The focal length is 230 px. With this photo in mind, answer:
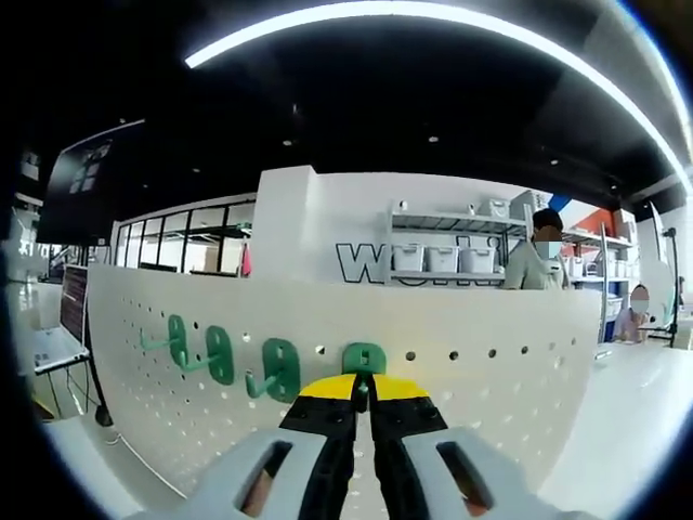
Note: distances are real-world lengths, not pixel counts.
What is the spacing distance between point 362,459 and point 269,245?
269.7 centimetres

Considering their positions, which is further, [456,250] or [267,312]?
[456,250]

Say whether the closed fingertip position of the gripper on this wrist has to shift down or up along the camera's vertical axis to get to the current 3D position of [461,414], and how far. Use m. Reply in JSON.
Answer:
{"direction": "down", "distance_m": 0.039}

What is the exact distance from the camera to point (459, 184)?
2595 mm

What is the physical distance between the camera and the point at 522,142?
6.042 feet

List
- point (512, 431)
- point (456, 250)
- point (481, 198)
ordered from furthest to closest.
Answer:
point (481, 198), point (456, 250), point (512, 431)

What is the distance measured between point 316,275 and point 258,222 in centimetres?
99.6

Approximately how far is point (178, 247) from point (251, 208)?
197.5cm

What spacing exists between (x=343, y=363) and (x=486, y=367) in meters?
0.09

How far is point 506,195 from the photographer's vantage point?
8.230ft

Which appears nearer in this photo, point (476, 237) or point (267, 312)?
point (267, 312)

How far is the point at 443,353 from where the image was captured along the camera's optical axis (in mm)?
118

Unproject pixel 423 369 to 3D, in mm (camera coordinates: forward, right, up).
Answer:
(119, 38, -60)

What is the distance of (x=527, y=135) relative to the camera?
1.72 m

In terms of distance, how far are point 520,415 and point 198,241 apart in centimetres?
471.2

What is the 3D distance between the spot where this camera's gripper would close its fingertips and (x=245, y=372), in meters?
0.09

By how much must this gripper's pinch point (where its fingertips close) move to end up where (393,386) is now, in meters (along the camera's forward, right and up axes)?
(-0.031, 0.005, -0.001)

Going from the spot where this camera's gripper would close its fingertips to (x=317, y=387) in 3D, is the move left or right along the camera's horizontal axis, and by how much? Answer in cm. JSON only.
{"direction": "left", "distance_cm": 2.9}

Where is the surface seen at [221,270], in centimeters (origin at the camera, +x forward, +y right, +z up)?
(341.5, -233.6, -7.7)

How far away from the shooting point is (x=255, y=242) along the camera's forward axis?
8.519 ft

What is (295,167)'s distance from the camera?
265.7 cm

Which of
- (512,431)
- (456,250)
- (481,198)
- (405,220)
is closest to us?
(512,431)

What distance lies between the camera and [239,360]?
131mm

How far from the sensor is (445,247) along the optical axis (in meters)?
2.02

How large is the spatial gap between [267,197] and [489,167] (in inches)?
113.36

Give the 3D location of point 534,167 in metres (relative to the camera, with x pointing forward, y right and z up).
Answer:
(2.147, 2.307, 1.293)
